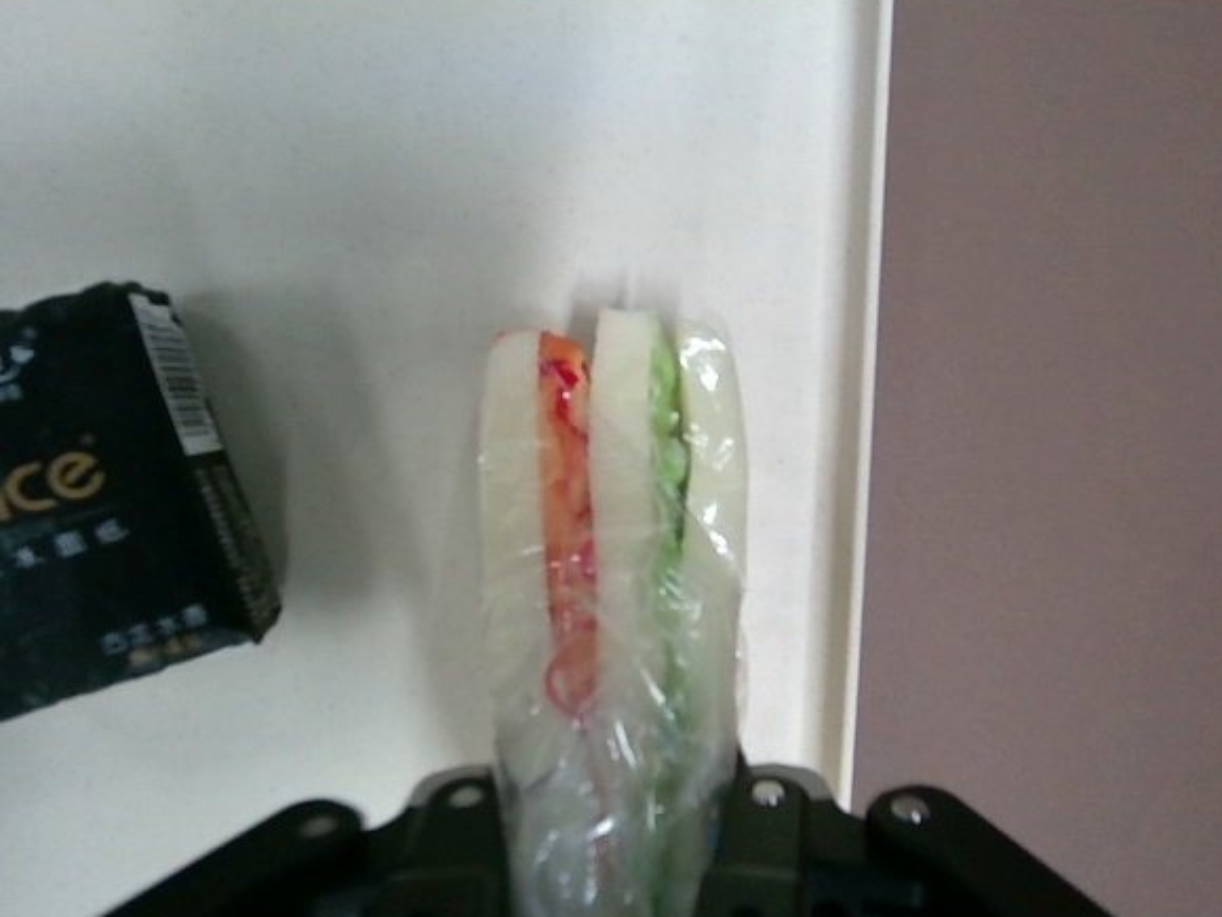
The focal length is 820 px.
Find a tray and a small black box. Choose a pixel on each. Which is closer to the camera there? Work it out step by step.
Tray: at (376, 152), depth: about 18.3 cm
Small black box: at (133, 563), depth: about 15.0 cm
Comparison: 15.0 < 18.3
Closer: small black box
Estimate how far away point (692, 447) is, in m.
0.157
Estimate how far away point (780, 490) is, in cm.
20.8
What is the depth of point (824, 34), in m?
0.203
